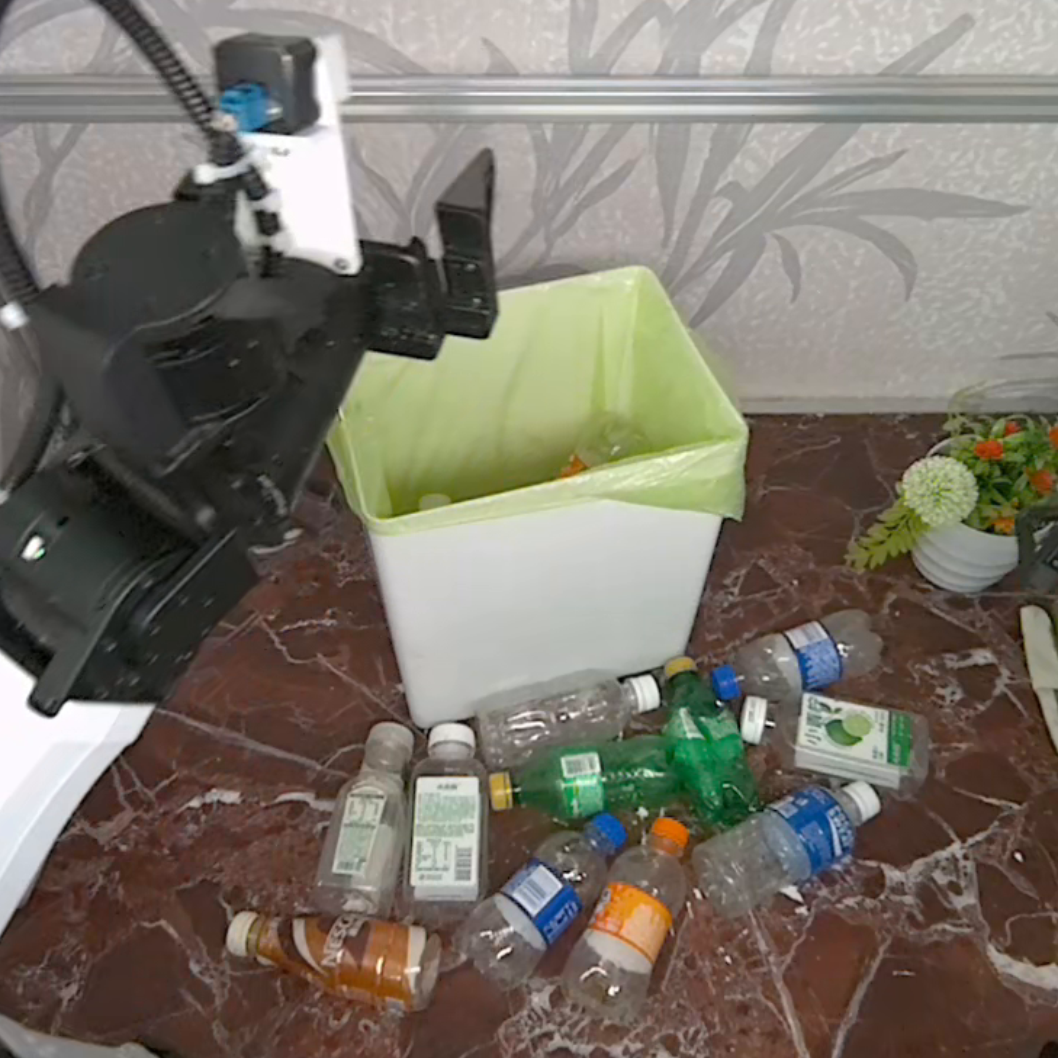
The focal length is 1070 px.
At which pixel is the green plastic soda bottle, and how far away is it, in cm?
(579, 780), 88.7 cm
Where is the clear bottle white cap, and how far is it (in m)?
(536, 717), 0.933 m
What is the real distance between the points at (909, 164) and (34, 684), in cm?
96.2
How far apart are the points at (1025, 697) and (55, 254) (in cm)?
106.2
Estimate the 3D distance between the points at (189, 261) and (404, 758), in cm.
66.6
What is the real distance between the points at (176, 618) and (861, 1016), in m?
0.69
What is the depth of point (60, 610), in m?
0.37
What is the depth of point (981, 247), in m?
1.13
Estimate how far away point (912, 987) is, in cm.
83.8
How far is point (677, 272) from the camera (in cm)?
115.5
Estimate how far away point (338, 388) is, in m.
0.43
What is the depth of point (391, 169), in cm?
104.6
